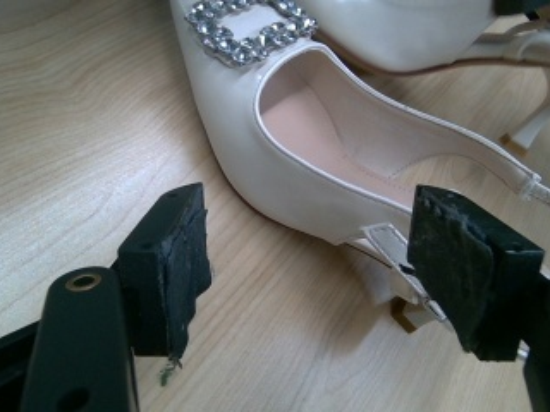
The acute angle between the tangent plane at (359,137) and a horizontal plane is 89 degrees.
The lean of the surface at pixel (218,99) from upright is 21 degrees.
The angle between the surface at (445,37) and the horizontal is 79 degrees.
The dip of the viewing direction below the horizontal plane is 57 degrees.
